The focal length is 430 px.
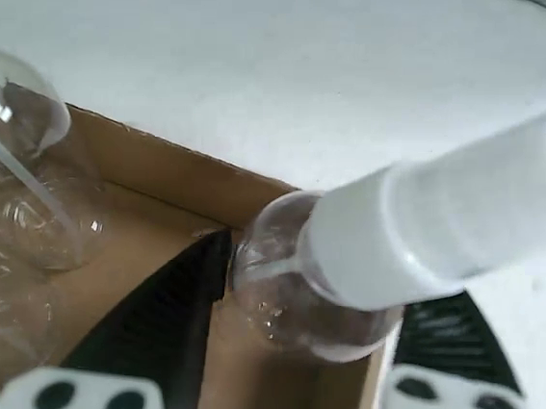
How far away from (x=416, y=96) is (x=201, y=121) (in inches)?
4.64

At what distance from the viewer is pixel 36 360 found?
163 millimetres

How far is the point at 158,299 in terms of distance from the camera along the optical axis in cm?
10.3

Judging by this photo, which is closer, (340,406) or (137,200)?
(340,406)

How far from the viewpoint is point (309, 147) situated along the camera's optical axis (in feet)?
0.713

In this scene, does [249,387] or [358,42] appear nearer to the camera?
[249,387]

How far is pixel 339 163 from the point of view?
216 millimetres

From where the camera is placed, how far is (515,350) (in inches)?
7.65

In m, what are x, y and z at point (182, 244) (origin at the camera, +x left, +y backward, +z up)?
(0.040, -0.190, -0.018)

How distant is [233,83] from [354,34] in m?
0.080

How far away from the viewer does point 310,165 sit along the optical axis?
8.42 inches

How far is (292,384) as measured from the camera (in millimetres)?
175

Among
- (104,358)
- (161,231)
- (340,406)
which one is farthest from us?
(161,231)

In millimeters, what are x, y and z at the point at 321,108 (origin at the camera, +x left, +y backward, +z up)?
(-25, -227, 51)

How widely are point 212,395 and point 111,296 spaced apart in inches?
2.22

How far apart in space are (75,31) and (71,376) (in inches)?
7.96

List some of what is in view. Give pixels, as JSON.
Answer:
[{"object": "bottle", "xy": [287, 299]}]

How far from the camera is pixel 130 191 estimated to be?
0.195 metres
